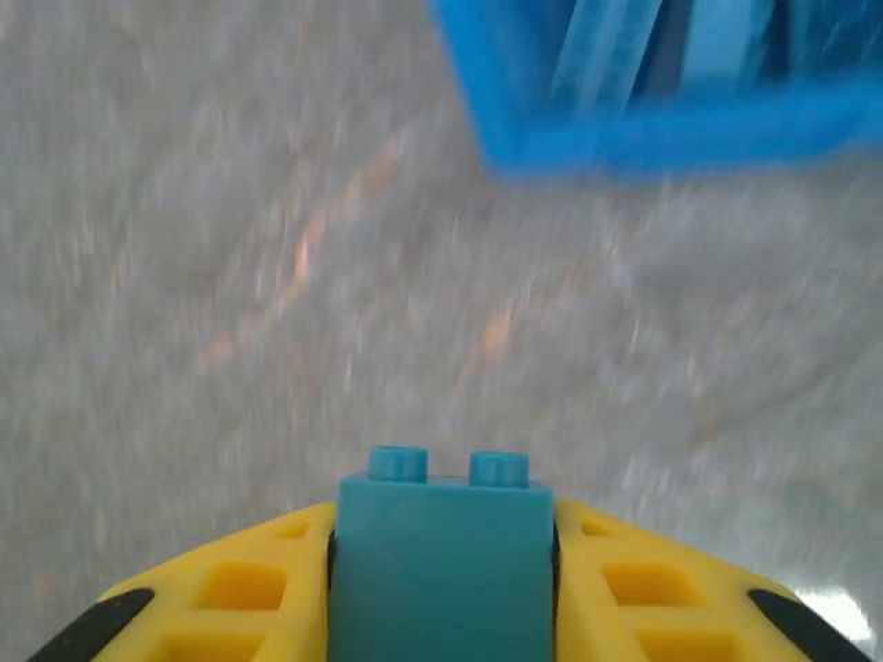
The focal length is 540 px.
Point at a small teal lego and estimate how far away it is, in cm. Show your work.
Location: (443, 568)
Endpoints: (334, 554), (552, 554)
Size in the image = 552 - 334 = 218 px
Physical size ≈ 3.0 cm
Depth = focal length × physical size / size in the image = 540 × 3.0 / 218 = 7.4 cm
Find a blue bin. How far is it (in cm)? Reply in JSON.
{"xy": [817, 106], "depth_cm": 15.7}
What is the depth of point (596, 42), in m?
0.211
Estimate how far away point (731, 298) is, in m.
0.218
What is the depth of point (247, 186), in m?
0.297
